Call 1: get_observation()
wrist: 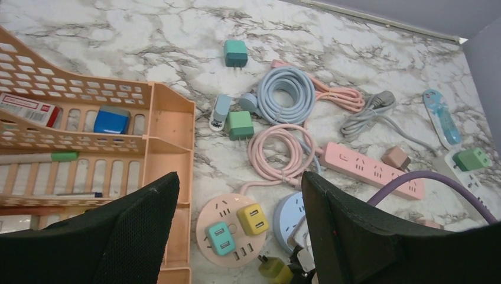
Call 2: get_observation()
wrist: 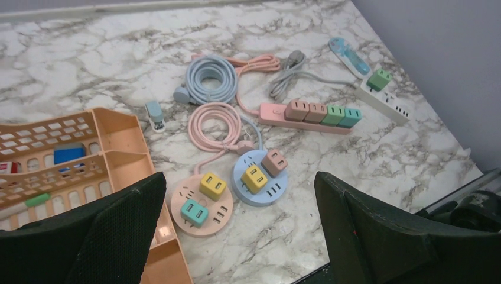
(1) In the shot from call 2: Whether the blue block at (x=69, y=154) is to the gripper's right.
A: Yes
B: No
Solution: B: No
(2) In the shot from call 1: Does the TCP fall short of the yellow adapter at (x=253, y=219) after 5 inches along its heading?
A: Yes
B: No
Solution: B: No
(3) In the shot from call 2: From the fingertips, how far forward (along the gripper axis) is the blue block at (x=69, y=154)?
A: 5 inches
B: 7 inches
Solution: B: 7 inches
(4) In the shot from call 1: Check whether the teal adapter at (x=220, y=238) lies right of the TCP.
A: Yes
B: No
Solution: B: No
